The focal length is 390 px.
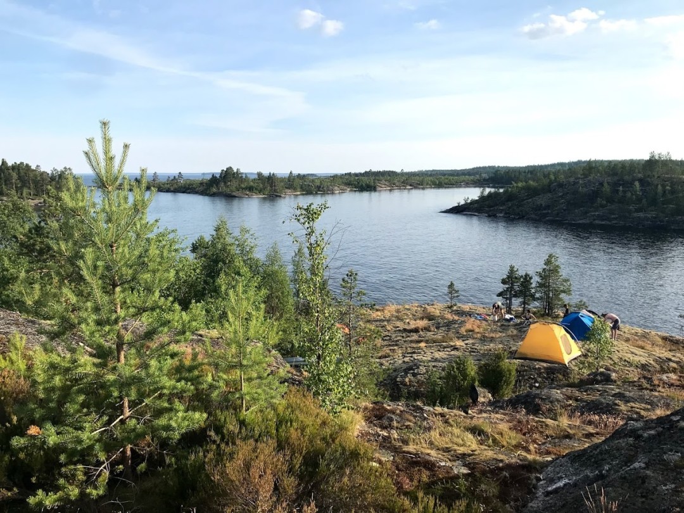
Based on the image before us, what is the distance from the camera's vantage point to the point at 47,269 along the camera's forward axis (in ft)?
20.2

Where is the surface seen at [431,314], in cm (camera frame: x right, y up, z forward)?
(905, -585, 3950)

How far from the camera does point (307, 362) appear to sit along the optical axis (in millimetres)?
9250

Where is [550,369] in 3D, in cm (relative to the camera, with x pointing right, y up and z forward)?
(958, -520, 1800)

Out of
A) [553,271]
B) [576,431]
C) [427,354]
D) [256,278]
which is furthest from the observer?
[553,271]

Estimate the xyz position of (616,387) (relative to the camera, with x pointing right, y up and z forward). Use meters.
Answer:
(9.56, -4.57, 13.61)

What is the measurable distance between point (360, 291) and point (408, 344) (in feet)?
50.7

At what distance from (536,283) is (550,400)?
34.4 meters

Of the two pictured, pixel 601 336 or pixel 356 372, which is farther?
pixel 601 336

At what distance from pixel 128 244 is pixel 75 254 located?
26.0 inches

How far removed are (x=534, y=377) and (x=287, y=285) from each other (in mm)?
21152

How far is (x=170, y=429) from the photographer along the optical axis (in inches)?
216

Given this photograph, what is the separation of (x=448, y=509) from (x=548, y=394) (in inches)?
371

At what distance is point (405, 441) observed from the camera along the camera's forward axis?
812cm

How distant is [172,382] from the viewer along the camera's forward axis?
17.8 feet

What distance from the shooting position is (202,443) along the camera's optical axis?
6.12 m

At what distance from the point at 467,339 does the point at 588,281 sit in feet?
123

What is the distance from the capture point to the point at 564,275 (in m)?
58.3

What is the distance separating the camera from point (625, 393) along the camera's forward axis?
12.4 m

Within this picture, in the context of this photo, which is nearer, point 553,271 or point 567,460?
point 567,460

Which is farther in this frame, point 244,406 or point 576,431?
point 576,431

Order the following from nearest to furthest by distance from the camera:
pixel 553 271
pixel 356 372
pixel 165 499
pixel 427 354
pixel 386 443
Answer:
pixel 165 499 → pixel 386 443 → pixel 356 372 → pixel 427 354 → pixel 553 271

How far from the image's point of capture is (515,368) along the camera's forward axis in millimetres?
16016
